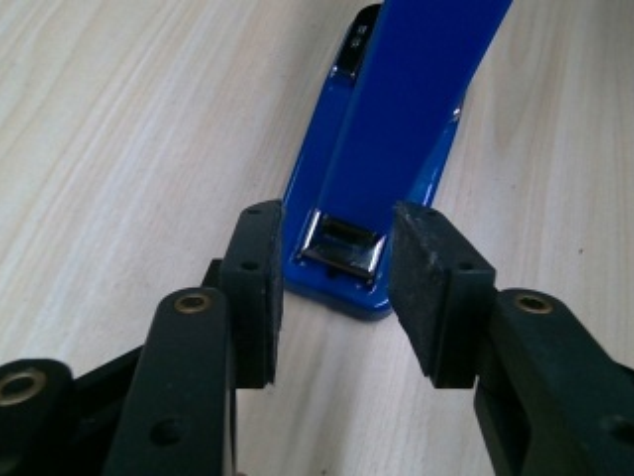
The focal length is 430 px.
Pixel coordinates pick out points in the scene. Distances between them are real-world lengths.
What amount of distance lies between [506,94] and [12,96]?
0.210 meters

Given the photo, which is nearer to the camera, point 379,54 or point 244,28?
point 379,54

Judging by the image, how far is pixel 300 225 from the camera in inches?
5.92

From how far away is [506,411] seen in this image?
72 mm

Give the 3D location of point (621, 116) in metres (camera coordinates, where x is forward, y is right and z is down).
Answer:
(0.198, 0.139, -0.056)

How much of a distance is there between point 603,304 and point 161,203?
169mm

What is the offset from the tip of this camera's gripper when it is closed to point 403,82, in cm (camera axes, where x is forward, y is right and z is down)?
(0.1, 1.5, -4.3)

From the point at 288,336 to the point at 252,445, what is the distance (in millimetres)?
35

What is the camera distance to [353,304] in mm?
143

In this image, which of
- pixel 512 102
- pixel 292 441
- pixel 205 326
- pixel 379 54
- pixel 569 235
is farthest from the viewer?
pixel 512 102

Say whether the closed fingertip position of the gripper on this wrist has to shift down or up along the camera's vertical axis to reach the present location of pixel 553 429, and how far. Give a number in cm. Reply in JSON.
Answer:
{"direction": "down", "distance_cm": 2.1}

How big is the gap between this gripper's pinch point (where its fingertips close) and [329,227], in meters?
0.034

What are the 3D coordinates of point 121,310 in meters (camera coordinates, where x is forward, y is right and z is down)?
(0.143, -0.066, 0.024)

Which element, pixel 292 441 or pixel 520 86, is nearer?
pixel 292 441

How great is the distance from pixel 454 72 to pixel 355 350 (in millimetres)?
90

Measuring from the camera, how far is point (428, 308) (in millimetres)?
81

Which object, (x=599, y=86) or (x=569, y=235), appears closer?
(x=569, y=235)

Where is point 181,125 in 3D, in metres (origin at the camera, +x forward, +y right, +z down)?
(0.172, -0.055, -0.045)

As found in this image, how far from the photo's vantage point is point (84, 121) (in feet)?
0.552

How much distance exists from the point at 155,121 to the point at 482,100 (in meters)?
0.141

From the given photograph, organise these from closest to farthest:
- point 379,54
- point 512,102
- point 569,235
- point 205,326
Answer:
1. point 205,326
2. point 379,54
3. point 569,235
4. point 512,102

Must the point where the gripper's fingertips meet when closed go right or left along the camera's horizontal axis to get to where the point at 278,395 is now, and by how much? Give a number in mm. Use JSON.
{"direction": "left", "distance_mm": 20}

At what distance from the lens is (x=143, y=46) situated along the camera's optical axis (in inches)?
7.28

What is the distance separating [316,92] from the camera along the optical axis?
0.607 ft

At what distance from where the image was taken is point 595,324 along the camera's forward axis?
0.518 feet

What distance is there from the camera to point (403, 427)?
0.138 meters

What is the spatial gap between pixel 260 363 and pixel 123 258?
9.3 centimetres
